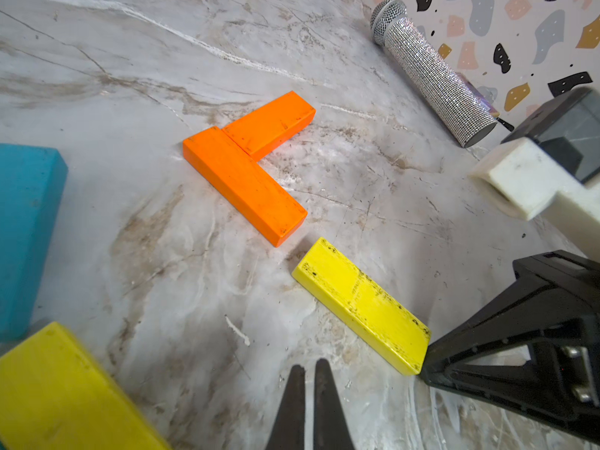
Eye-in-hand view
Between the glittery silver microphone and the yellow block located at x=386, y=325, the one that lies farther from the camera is the glittery silver microphone.
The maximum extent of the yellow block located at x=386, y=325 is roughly 8.9 cm.
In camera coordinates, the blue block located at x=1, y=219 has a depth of 11.2 cm.
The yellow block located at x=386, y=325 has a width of 3.1 cm.
